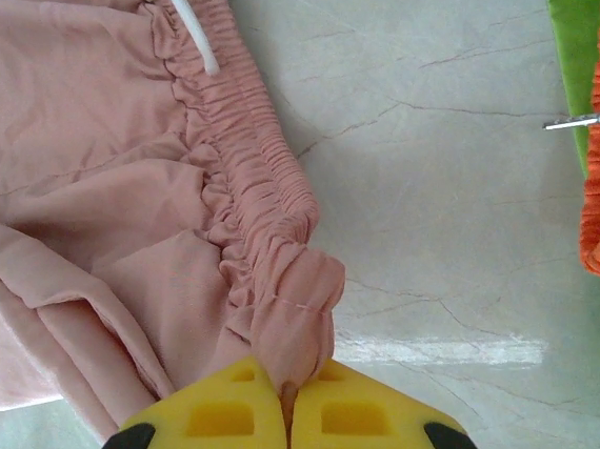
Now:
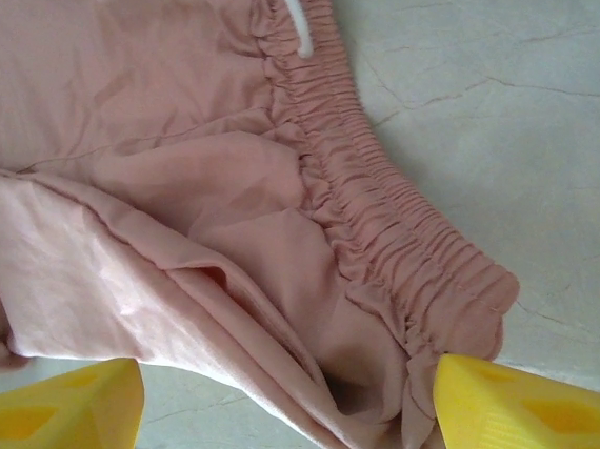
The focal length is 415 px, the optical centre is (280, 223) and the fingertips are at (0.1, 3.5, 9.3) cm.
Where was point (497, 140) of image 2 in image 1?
[415, 163]
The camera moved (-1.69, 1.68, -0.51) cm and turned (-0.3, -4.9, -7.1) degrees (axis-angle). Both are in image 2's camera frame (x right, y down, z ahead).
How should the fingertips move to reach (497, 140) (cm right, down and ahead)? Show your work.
Same point in image 1: (415, 163)
Lens distortion: small
Corrected for the turn = (415, 163) rotated by (0.3, 4.9, 7.1) degrees = (462, 179)
Shift in y = 179 - 140 = 39 px
Pixels from centre = 179 - 223 = -44 px
Depth = (focal length * move down - pixels from centre * move ahead) / shift = (415 * 1.68 - (-44) * (-0.51)) / 39 = (697.2 - 22.44) / 39 = 674.76 / 39 = 17.3 cm
Right of the camera = (x - centre x) * depth / focal length = (497 - 280) * 17.3 / 415 = 9.0 cm
Down from the camera = (y - centre y) * depth / focal length = (140 - 223) * 17.3 / 415 = -3.5 cm
Offset = (right, down, depth) - fingertips = (9.0, -3.5, 17.3) - (0.1, 3.5, 9.3) = (8.9, -7.0, 8.0) cm
Between the fingers? no
